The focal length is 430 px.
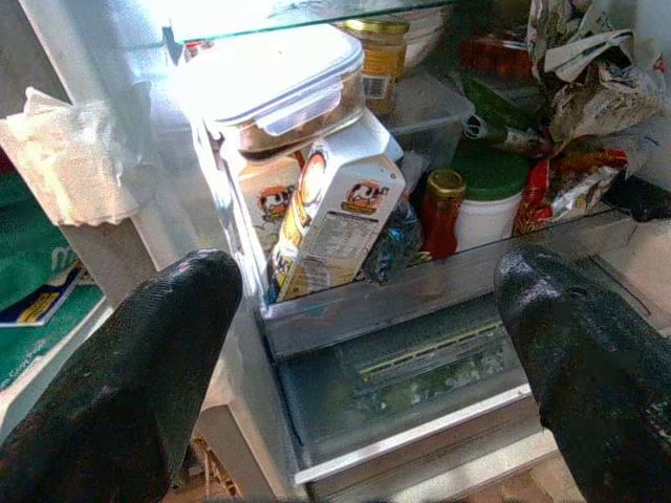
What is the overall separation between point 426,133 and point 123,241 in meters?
0.321

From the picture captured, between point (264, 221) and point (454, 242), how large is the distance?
0.201 meters

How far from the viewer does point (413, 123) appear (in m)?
0.404

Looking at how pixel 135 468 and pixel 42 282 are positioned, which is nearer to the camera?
pixel 135 468

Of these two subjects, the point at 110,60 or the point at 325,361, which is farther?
the point at 325,361

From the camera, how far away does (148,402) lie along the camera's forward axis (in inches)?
2.45

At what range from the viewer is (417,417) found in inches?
17.40

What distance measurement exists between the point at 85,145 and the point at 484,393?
44.3cm

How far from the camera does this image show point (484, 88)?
441mm

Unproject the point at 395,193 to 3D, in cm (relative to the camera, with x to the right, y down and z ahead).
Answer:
(4.9, -4.9, 36.8)

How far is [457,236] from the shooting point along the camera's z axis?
462mm

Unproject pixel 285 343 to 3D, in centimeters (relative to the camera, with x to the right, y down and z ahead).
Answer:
(-5.5, 9.6, 44.4)

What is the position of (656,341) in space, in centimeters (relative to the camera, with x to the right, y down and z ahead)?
(4.8, 1.4, 6.4)

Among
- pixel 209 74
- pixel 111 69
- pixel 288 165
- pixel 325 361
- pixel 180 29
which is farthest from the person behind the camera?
pixel 325 361

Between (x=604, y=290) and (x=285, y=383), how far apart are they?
0.428 m

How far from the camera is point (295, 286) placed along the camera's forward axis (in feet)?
1.349

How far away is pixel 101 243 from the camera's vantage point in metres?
0.156

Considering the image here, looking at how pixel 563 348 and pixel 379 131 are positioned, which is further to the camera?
pixel 379 131

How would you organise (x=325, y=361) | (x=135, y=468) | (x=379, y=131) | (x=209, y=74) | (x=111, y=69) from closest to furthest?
1. (x=135, y=468)
2. (x=111, y=69)
3. (x=209, y=74)
4. (x=379, y=131)
5. (x=325, y=361)

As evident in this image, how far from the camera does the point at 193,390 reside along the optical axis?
7.8cm

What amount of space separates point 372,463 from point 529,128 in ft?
1.257

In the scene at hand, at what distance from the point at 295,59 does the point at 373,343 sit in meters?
0.316

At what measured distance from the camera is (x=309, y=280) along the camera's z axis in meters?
0.411
